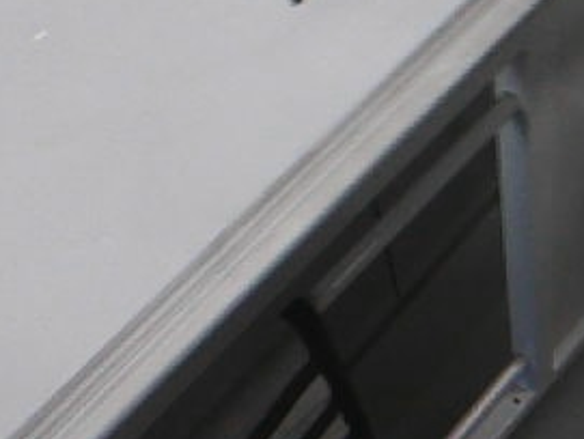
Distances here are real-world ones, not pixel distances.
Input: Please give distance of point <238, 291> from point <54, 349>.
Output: 55 millimetres.
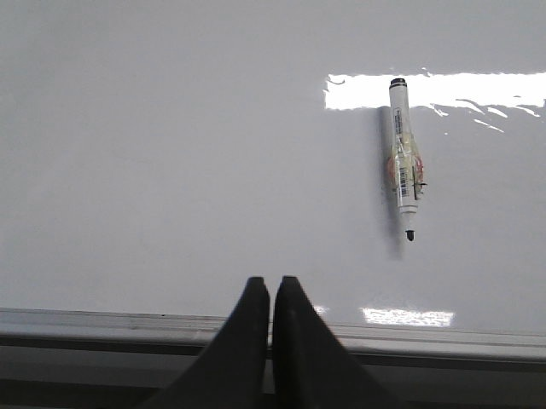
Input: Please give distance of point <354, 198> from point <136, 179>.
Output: 184 millimetres.
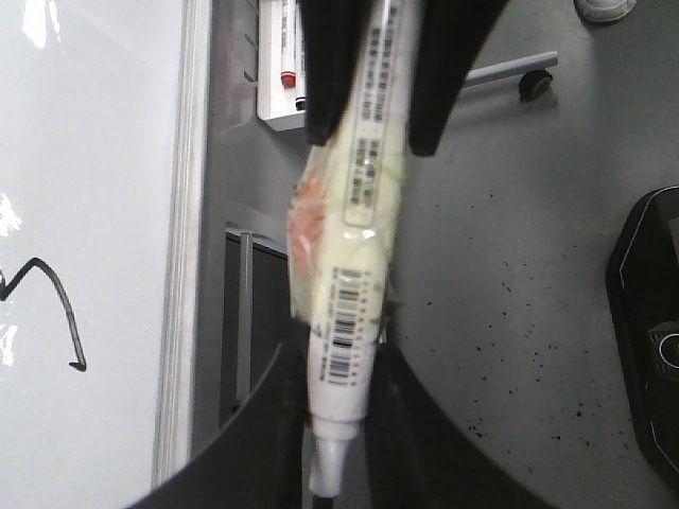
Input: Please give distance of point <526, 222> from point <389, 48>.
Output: 1019 millimetres.
